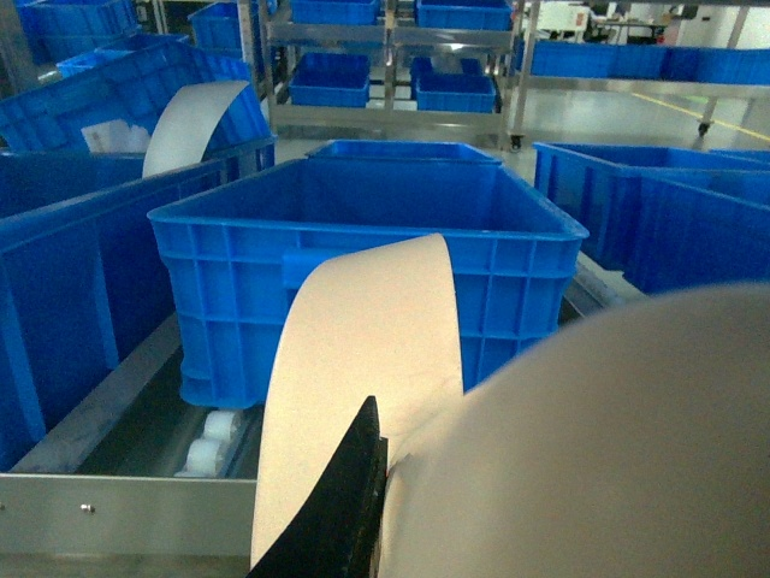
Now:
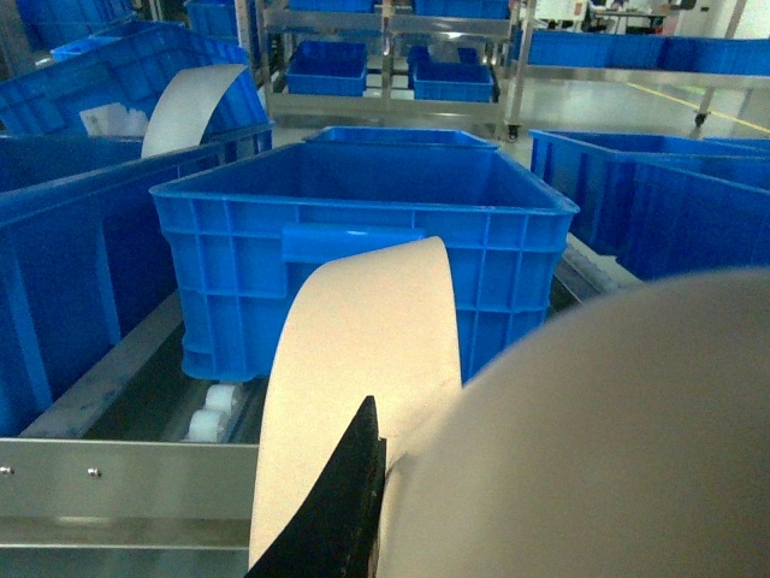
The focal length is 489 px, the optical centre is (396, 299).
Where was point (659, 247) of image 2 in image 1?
[667, 264]
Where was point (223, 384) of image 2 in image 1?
[222, 411]
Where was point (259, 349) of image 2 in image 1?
[259, 375]
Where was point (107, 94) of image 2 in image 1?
[109, 111]
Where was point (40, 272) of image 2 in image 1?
[35, 299]
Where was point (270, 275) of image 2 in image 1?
[270, 300]
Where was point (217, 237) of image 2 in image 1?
[216, 263]
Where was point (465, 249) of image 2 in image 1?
[470, 275]
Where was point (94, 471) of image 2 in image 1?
[87, 507]
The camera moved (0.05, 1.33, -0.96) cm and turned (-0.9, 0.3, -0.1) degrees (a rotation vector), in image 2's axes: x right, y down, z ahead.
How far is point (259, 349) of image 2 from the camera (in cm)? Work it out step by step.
In image 1: (259, 375)
Lens distortion: small
Corrected for the turn = (259, 375) rotated by (0.9, -0.3, 0.1) degrees = (256, 367)
Disparity in y = 367 - 349 = 18 px
Pixels from centre = 367 - 299 = 68 px
Depth = (focal length * move down - pixels from centre * move ahead) / disparity = (489 * 1.33 - 68 * (-0.96)) / 18 = (650.37 - (-65.28)) / 18 = 715.65 / 18 = 39.8 cm
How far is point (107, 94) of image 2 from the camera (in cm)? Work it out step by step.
In image 1: (109, 111)
Lens distortion: small
Corrected for the turn = (109, 111) rotated by (0.9, -0.3, 0.1) degrees = (104, 101)
Disparity in y = 101 - 94 = 7 px, too small to triangulate
Estimated depth: about 71.4 cm
